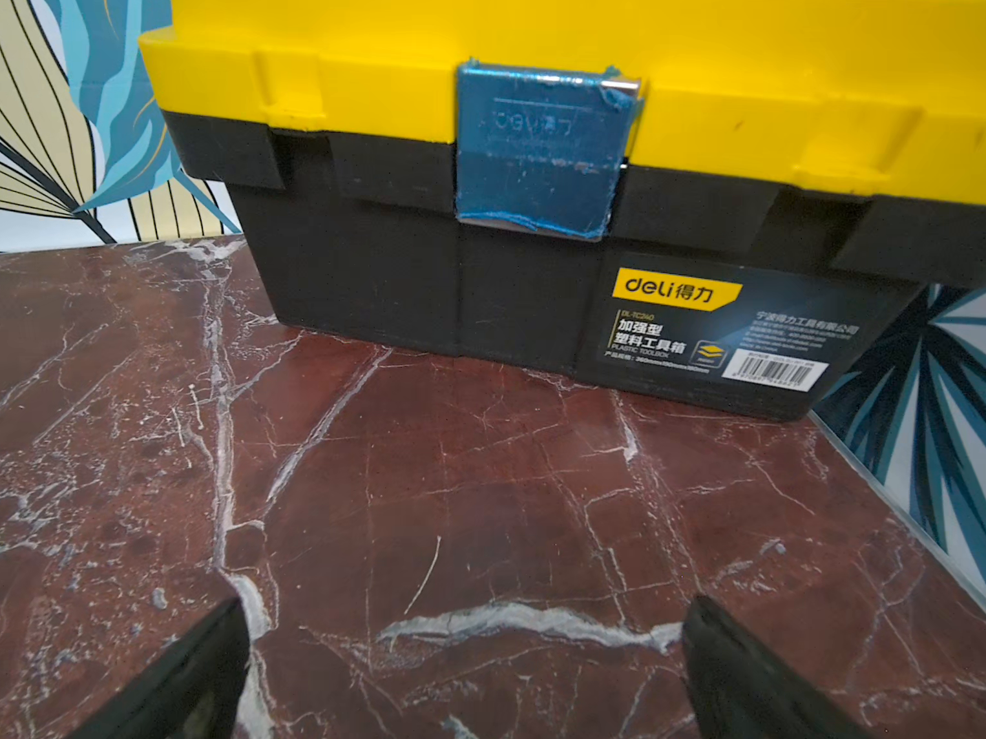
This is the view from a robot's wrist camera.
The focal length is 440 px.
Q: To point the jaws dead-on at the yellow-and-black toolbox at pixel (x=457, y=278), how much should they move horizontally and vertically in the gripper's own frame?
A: 0.4 cm to the left and 2.5 cm up
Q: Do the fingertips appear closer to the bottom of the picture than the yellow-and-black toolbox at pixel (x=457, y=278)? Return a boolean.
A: true
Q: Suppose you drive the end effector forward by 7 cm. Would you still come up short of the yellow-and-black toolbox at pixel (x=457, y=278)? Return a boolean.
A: true
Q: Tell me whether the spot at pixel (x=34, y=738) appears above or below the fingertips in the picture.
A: below
